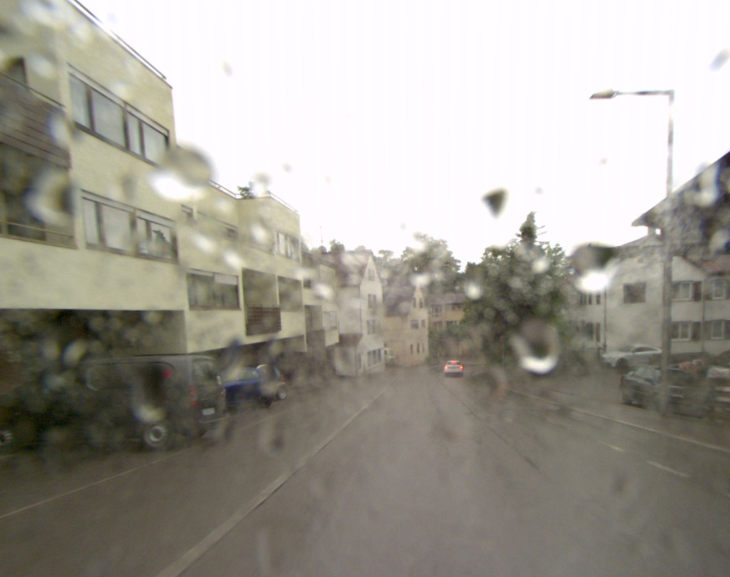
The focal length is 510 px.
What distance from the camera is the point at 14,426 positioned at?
32.3ft

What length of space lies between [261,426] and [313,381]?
23.6 meters

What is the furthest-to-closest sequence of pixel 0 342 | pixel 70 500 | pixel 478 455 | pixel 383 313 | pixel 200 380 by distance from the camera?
1. pixel 383 313
2. pixel 0 342
3. pixel 200 380
4. pixel 478 455
5. pixel 70 500

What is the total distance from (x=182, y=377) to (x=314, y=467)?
10.9 ft

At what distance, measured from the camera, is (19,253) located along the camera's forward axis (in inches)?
405

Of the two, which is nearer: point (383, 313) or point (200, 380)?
point (200, 380)

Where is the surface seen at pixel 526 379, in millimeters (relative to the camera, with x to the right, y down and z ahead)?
(10728, 6014, 32034)

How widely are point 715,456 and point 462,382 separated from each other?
2792cm

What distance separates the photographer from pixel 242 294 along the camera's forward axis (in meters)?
20.4

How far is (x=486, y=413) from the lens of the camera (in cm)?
1605

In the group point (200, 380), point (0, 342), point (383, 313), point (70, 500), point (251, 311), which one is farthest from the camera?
point (383, 313)

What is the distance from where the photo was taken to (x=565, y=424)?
41.5ft

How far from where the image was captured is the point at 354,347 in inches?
1728

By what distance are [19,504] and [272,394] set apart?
39.1ft

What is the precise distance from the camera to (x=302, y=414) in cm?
1582

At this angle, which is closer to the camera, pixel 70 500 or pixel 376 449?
pixel 70 500

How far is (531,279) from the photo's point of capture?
37.7 meters

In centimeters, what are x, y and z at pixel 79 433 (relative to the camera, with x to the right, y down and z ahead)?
(-526, 275, 961)

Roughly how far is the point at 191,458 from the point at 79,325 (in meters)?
8.00

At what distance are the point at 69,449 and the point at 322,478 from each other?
6.92m

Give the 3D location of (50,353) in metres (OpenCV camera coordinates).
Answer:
(-8.17, 1.81, 13.98)

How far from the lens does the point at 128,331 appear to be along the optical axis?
16.2 meters

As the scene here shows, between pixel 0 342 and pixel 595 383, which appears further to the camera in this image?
pixel 595 383
